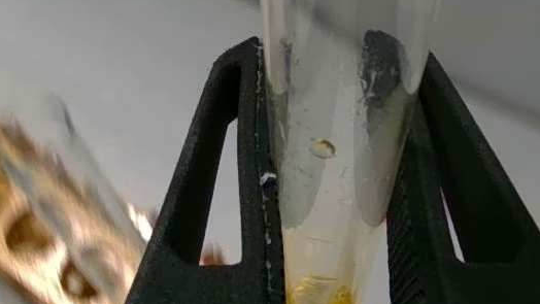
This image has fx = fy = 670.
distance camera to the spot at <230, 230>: 13.2 inches
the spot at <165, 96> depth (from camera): 15.6 inches
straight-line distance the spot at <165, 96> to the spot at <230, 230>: 4.0 inches
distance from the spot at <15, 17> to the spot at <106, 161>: 5.8 inches
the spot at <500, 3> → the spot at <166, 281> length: 10.5 inches
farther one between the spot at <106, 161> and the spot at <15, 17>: The spot at <15, 17>
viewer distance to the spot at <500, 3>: 12.2 inches
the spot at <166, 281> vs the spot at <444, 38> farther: The spot at <444, 38>
